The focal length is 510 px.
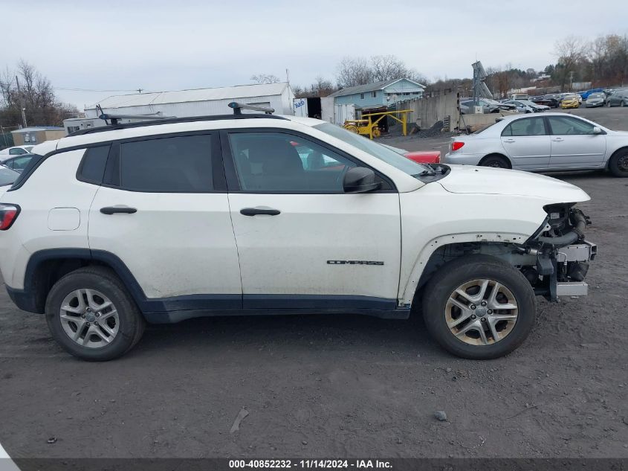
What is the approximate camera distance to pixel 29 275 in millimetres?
4148

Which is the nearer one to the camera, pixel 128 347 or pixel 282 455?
pixel 282 455

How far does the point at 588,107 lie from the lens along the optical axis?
46.4 metres

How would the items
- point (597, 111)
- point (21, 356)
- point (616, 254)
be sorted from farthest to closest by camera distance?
1. point (597, 111)
2. point (616, 254)
3. point (21, 356)

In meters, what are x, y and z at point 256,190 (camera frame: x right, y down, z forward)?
(-0.43, -0.34, 3.87)

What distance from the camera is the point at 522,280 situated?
3719 mm

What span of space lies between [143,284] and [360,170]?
1.90 meters

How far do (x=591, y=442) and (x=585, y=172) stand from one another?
1101 centimetres

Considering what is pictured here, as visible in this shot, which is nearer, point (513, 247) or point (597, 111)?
point (513, 247)

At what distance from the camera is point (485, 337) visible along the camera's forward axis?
3803 millimetres

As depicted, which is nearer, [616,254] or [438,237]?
[438,237]

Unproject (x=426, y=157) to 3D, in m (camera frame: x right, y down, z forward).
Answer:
(1.64, -1.13, 7.43)

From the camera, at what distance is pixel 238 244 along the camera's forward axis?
3.83 m

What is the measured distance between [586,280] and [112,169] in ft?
15.3

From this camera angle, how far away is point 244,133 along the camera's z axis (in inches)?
157

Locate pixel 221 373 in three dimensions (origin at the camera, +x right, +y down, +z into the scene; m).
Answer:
(-0.71, 1.05, 3.91)

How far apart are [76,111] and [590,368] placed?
87004 millimetres

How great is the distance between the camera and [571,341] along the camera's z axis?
405 centimetres

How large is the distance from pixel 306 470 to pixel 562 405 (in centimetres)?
168

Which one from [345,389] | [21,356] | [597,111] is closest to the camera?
[345,389]

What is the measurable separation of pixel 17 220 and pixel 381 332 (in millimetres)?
3119

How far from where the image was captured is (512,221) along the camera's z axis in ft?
11.9

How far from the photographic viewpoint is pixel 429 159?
7.37m
